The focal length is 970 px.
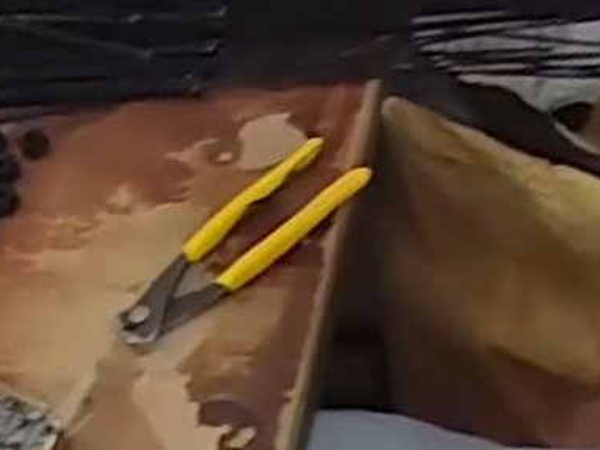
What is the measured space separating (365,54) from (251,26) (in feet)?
0.248

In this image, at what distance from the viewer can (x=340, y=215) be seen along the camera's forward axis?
552 millimetres

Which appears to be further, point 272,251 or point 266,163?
point 266,163

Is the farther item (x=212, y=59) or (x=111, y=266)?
(x=212, y=59)

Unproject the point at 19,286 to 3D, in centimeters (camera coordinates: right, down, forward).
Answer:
(-16.1, 3.5, 54.3)

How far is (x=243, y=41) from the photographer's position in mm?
621

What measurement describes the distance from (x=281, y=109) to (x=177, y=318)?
0.529 feet

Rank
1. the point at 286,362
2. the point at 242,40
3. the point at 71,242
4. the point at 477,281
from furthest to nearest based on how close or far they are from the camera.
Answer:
the point at 477,281, the point at 242,40, the point at 71,242, the point at 286,362

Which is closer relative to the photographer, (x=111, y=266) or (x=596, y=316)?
(x=111, y=266)

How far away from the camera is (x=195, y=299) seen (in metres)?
0.520

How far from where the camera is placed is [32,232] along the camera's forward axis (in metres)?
0.559

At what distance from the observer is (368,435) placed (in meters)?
0.517

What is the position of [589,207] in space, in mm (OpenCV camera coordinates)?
(174, -10, 604)

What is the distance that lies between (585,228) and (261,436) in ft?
0.869

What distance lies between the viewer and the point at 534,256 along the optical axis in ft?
2.195

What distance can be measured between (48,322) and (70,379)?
3.6 cm

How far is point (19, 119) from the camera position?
0.617 metres

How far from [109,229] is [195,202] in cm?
5.2

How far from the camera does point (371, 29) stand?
2.029 feet

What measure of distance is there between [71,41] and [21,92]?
0.155ft

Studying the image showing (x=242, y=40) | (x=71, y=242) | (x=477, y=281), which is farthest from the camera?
(x=477, y=281)

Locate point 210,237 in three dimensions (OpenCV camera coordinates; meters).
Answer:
(-0.050, 0.007, 0.535)

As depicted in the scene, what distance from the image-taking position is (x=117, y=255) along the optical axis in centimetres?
54.2
